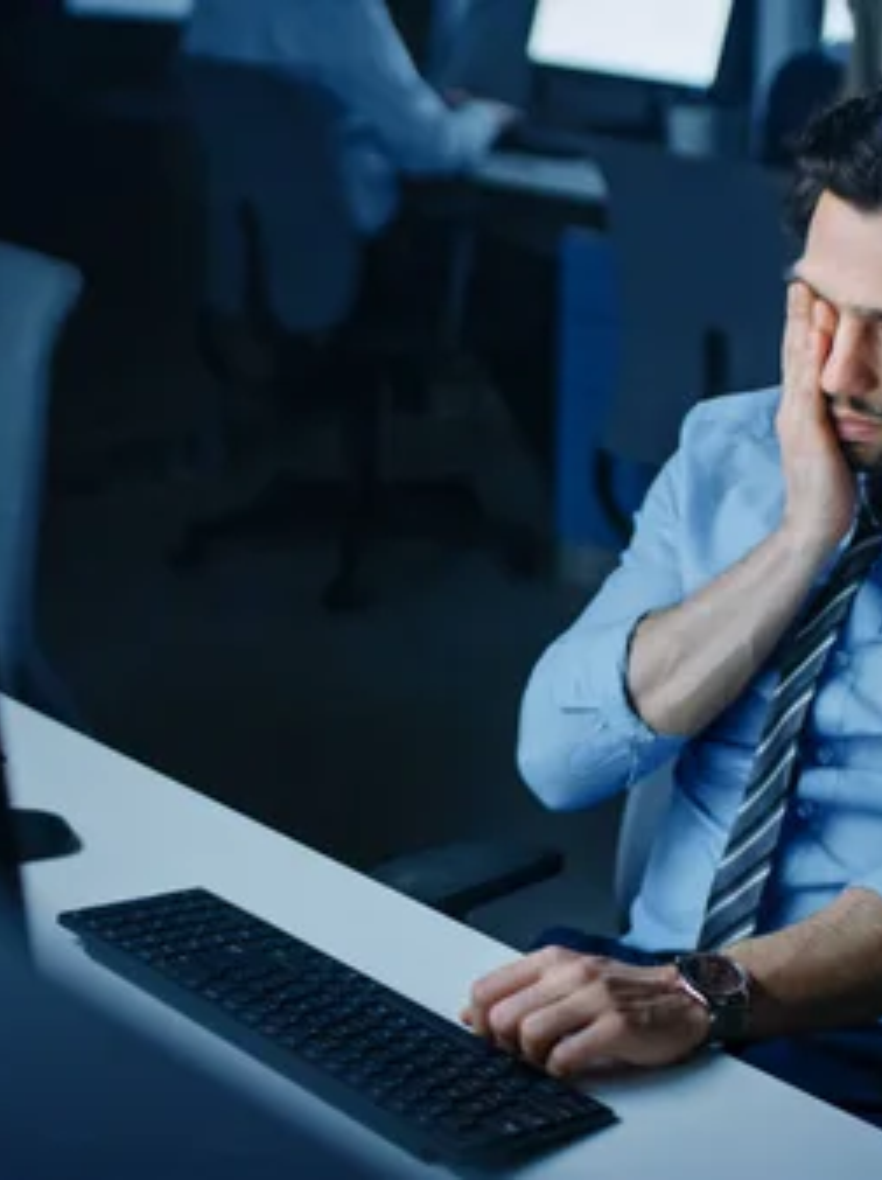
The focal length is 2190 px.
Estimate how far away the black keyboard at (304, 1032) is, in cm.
121.4
